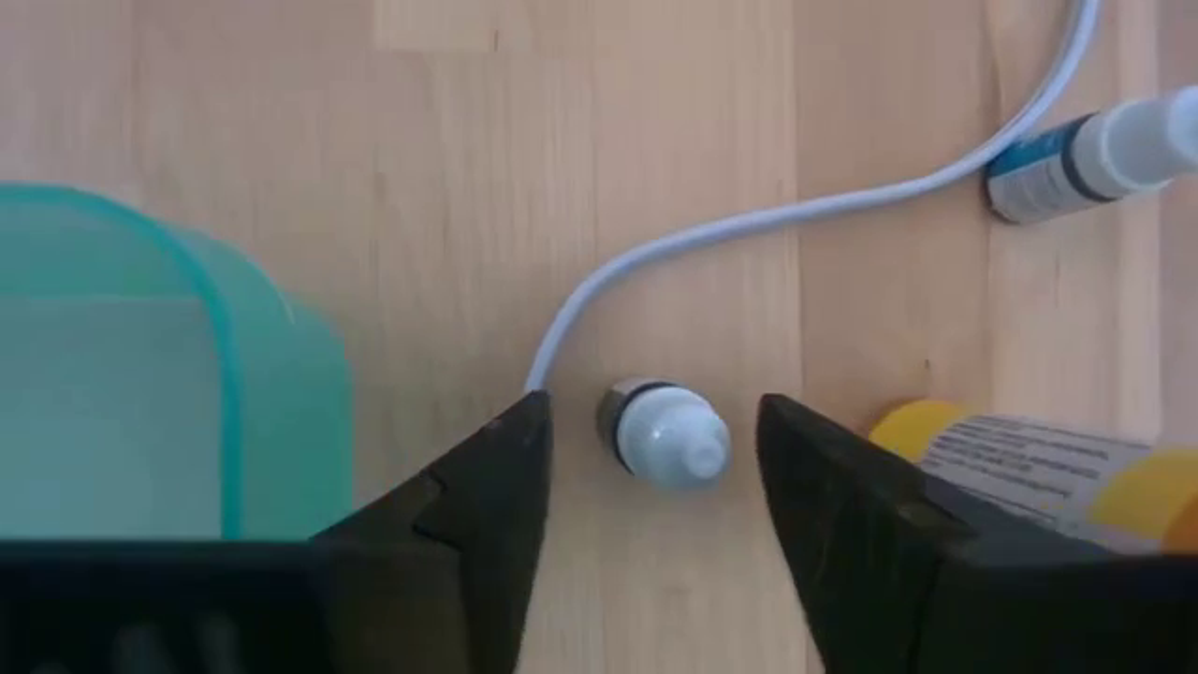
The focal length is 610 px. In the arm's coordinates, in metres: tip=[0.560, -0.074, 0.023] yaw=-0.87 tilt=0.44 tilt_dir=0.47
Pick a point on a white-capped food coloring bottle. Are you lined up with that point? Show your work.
White-capped food coloring bottle: pixel (661, 431)
Going straight down, the gripper lands at: (658, 441)
Error right in the image ≈ -0.002 m
Error up in the image ≈ 0.002 m
Image right, in the arm's axes = (cos(yaw), sin(yaw)) = (cos(-0.87), sin(-0.87)) = (0.645, -0.764)
Image up, in the arm's axes = (-sin(yaw), cos(yaw)) = (0.764, 0.645)
Move = error right × image right + error up × image up = -0.002 × (0.645, -0.764) + 0.002 × (0.764, 0.645) = (0.000, 0.003) m
New position = tip + move = (0.560, -0.074) + (0.000, 0.003) = (0.560, -0.071) m
Distance to move = √(0.000² + 0.003²) = 0.003 m
Lined up (within 0.02 m)? 0.003 < 0.02, so yes
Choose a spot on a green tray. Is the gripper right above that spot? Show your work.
Green tray: pixel (176, 392)
Going straight down, the gripper lands at: (658, 441)
Error right in the image ≈ -0.096 m
Error up in the image ≈ 0.008 m
Image right, in the arm's axes = (cos(yaw), sin(yaw)) = (cos(-0.87), sin(-0.87)) = (0.645, -0.764)
Image up, in the arm's axes = (-sin(yaw), cos(yaw)) = (0.764, 0.645)
Move = error right × image right + error up × image up = -0.096 × (0.645, -0.764) + 0.008 × (0.764, 0.645) = (-0.056, 0.079) m
New position = tip + move = (0.560, -0.074) + (-0.056, 0.079) = (0.504, 0.005) m
Distance to move = √((-0.056)² + 0.079²) = 0.097 m
Lined up (within 0.02 m)? 0.097 ≥ 0.02, so no
